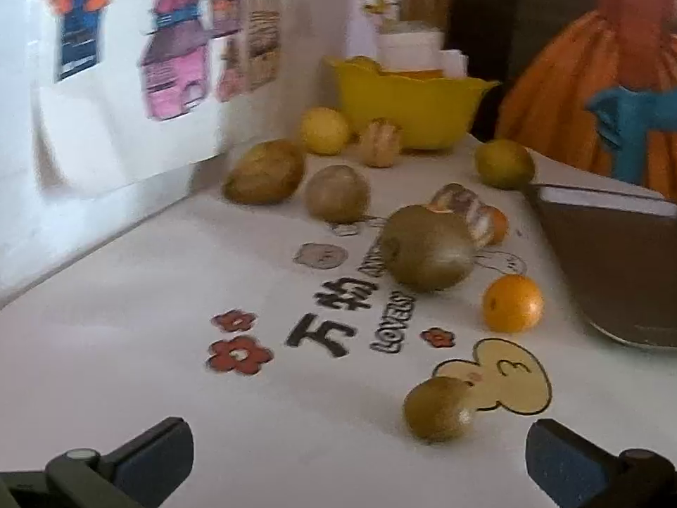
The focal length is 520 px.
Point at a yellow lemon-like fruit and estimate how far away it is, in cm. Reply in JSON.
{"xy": [326, 131], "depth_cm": 56.2}
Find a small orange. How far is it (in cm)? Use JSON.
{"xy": [510, 305], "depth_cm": 28.1}
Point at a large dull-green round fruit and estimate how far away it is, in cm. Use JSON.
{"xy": [428, 248], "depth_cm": 29.9}
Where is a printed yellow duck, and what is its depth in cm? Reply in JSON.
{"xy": [503, 377], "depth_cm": 25.5}
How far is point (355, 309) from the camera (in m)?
0.30
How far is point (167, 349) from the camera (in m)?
0.24
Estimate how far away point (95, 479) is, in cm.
8.0
